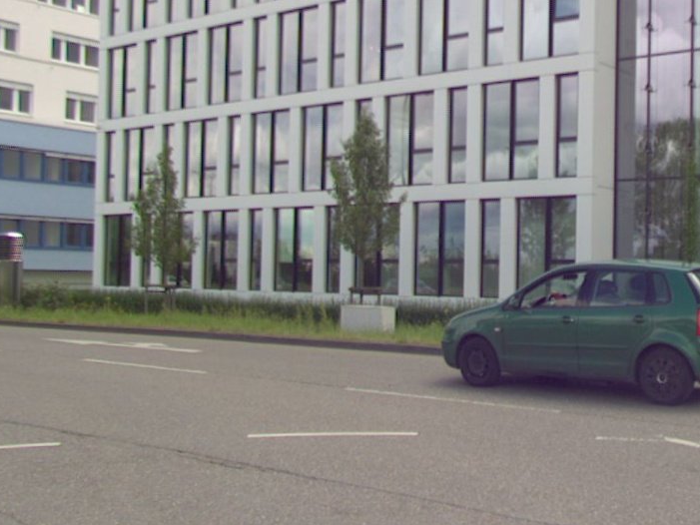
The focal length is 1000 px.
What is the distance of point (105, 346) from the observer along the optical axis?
61.4 ft

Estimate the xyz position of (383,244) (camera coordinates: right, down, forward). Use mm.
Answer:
(968, -485, 27303)

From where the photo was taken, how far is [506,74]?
29.8 meters

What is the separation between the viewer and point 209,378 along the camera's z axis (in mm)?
13171

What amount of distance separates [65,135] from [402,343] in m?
47.5

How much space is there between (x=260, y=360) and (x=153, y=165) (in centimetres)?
2828

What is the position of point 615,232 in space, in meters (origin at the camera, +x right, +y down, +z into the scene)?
(7.79, -0.86, 28.48)

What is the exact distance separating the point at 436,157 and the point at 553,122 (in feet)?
14.5

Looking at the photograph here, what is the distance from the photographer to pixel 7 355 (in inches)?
685

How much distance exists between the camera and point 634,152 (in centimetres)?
2965

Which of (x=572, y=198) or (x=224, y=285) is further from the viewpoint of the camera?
(x=224, y=285)

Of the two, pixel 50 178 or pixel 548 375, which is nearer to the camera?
pixel 548 375

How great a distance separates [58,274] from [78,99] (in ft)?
33.3

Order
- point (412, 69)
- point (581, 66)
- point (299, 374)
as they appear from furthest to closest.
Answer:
1. point (412, 69)
2. point (581, 66)
3. point (299, 374)

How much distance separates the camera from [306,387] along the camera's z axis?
11986mm

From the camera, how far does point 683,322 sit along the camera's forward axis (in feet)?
31.4

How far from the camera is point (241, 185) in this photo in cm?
3825

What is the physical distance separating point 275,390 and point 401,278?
21010 millimetres

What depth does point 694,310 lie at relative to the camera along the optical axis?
9.48m

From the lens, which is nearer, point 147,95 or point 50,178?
point 147,95

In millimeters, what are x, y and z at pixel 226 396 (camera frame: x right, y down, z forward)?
(-1343, 1451, 11420)

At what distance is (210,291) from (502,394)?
29.3 metres

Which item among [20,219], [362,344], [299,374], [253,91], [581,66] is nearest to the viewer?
[299,374]
